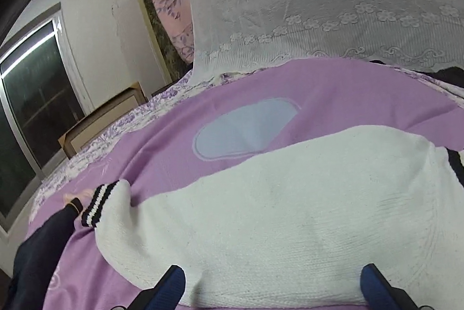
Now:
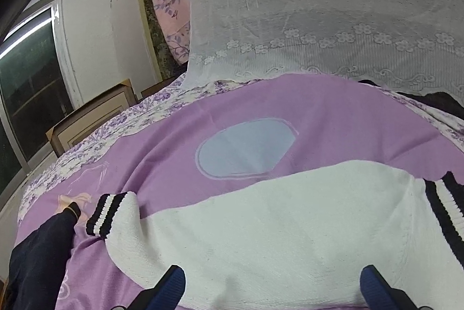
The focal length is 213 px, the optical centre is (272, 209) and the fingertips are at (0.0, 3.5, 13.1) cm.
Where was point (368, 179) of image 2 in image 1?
[380, 146]
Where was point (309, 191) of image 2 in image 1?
[309, 161]
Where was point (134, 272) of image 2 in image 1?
[116, 259]
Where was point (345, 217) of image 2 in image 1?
[353, 188]
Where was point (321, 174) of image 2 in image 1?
[325, 142]
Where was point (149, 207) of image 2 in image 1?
[143, 195]
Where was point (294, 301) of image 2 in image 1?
[284, 295]
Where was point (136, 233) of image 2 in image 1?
[122, 219]
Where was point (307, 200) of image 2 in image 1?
[307, 172]
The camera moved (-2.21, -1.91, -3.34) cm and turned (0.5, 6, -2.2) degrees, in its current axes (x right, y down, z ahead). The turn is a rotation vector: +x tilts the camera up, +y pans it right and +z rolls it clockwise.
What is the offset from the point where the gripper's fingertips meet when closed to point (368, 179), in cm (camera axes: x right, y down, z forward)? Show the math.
In image 1: (380, 146)
Lens distortion: too large to triangulate
Estimated depth ≈ 20.2 cm
Right of the camera ≈ 9.9 cm
Down from the camera ≈ -3.0 cm
From the fingertips = (right, down, depth) − fingertips = (9.9, -3.0, 20.2) − (0.0, 3.5, 13.1) = (9.9, -6.5, 7.1) cm
Between the fingers? no
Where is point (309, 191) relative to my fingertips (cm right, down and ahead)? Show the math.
In image 1: (309, 161)
Lens distortion: small
With the camera's turn undone = (309, 161) rotated by (-0.5, -6, 2.2) degrees = (288, 165)
Disparity in y = 165 − 191 = -26 px
Pixels from centre = 165 − 209 = -44 px
Depth = (focal length × move down − pixels from centre × move ahead) ÷ disparity = (213 × (-1.91) − (-44) × (-3.34)) ÷ (-26) = (-406.83 − 146.96) ÷ (-26) = -553.79 ÷ (-26) = 21.3 cm
Right of the camera = (x − centre x) × depth ÷ focal length = (309 − 272) × 21.3 ÷ 213 = 3.7 cm
Down from the camera = (y − centre y) × depth ÷ focal length = (191 − 209) × 21.3 ÷ 213 = -1.8 cm
From the fingertips = (right, down, depth) − fingertips = (3.7, -1.8, 21.3) − (0.0, 3.5, 13.1) = (3.7, -5.3, 8.2) cm
Between the fingers? no
